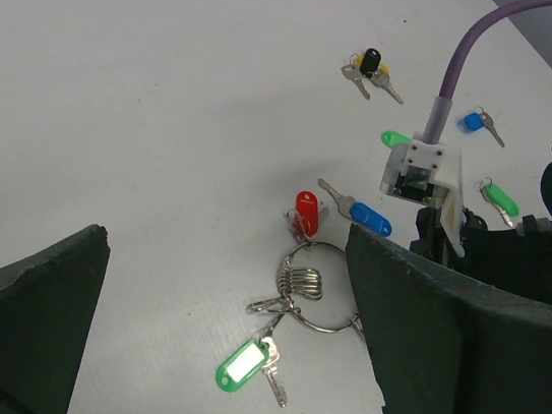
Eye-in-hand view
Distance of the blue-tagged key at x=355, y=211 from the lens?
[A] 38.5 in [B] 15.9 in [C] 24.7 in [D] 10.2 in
[B] 15.9 in
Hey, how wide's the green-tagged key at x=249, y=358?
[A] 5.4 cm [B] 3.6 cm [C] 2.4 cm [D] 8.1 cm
[C] 2.4 cm
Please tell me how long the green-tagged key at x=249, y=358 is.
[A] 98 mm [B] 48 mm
[B] 48 mm
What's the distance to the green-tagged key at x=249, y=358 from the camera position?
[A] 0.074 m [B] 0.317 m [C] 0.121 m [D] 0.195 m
[B] 0.317 m
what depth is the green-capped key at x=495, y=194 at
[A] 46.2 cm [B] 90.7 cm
[A] 46.2 cm
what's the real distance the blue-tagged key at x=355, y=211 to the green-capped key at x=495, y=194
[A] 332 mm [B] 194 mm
[B] 194 mm
